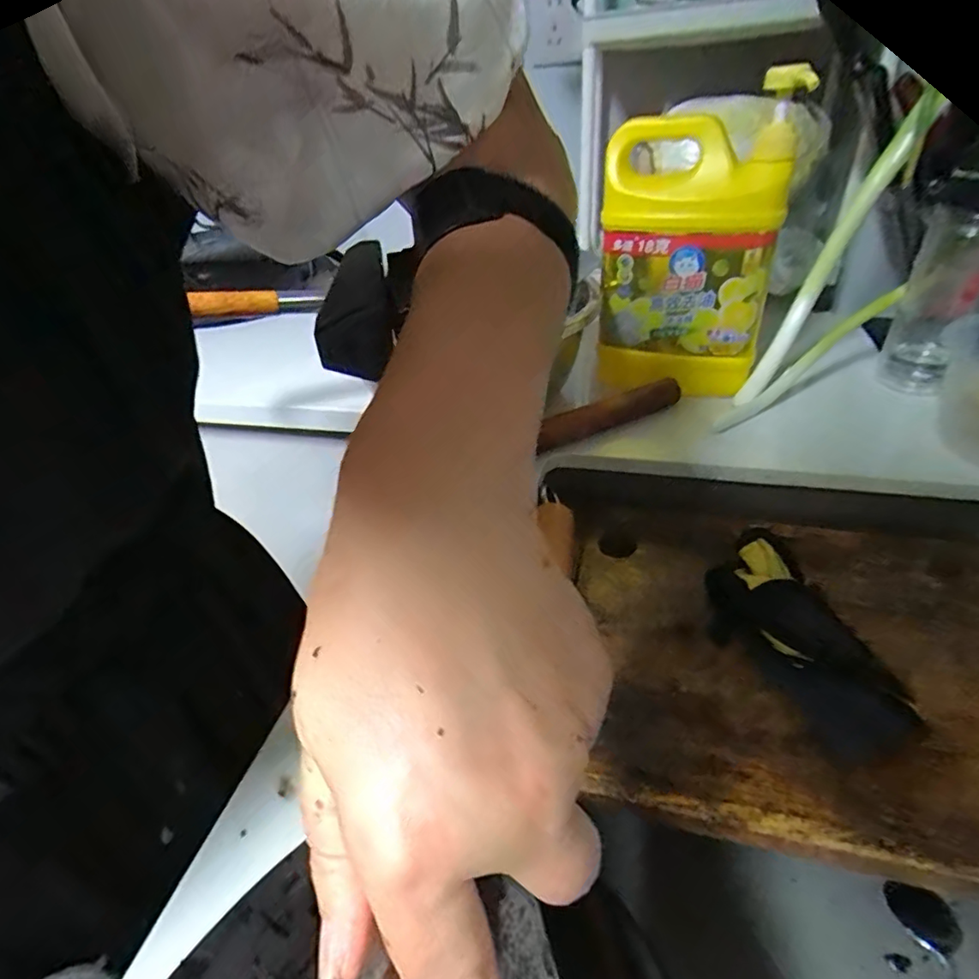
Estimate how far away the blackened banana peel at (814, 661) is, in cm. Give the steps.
Edge pixels: (720, 563), (887, 757)
Actual span: about 15.6 cm
Span in the image = sqrt((887 - 720)^2 + (757 - 563)^2) = 256 px
Focal length: about 550 px
Distance from the camera = focal length * actual span / span in the image = 550 * 15.6 / 256 = 33.5 cm
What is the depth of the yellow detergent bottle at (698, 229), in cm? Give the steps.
Edge pixels: (720, 96), (696, 397)
Actual span: about 26.3 cm
Span in the image = sqrt((720 - 696)^2 + (397 - 96)^2) = 302 px
Distance from the camera = focal length * actual span / span in the image = 550 * 26.3 / 302 = 47.9 cm
